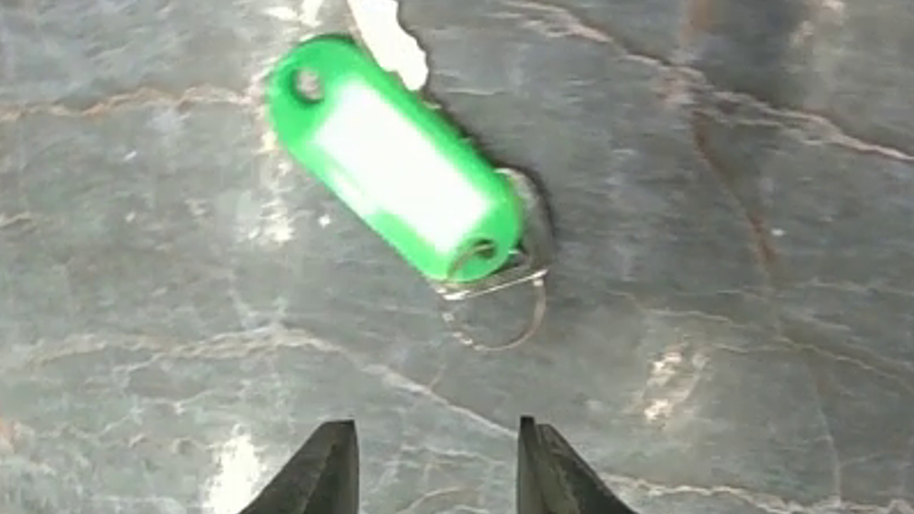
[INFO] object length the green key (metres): 0.050
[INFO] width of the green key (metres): 0.022
